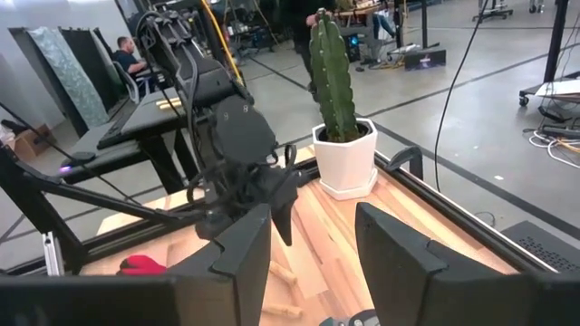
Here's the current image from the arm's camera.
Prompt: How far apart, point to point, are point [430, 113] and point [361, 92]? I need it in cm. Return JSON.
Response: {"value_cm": 119.6}

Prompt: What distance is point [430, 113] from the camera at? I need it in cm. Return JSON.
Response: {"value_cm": 288.8}

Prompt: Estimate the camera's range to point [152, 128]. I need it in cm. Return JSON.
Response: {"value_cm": 104.5}

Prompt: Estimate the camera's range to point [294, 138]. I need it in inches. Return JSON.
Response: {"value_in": 125.4}

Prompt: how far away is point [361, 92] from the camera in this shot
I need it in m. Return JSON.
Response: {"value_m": 3.905}

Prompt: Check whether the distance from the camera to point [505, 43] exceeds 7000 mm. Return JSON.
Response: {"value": false}

